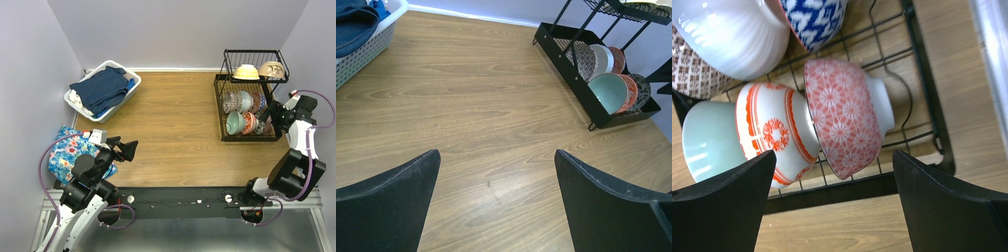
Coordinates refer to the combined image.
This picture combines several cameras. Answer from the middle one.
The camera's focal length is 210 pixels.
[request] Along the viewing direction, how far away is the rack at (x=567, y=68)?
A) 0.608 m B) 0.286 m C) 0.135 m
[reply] A) 0.608 m
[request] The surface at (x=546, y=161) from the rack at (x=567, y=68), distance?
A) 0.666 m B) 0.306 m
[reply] B) 0.306 m
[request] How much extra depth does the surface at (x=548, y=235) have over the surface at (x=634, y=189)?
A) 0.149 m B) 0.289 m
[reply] B) 0.289 m
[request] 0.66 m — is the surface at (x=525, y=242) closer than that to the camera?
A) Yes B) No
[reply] A) Yes
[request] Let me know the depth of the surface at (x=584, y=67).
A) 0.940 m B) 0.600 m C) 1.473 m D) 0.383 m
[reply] B) 0.600 m
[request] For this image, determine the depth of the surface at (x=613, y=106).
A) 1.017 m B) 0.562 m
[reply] B) 0.562 m
